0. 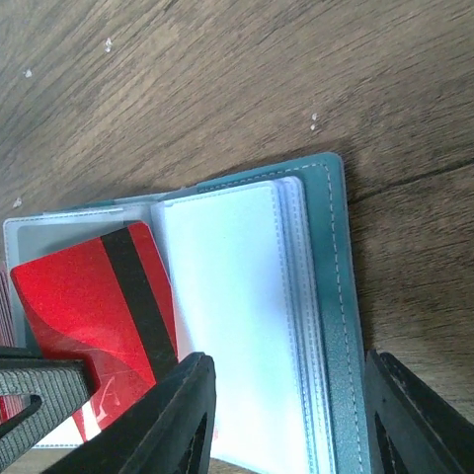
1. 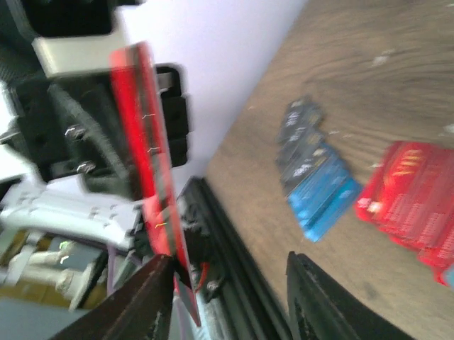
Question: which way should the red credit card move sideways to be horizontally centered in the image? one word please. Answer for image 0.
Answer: right

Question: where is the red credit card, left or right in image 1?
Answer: right

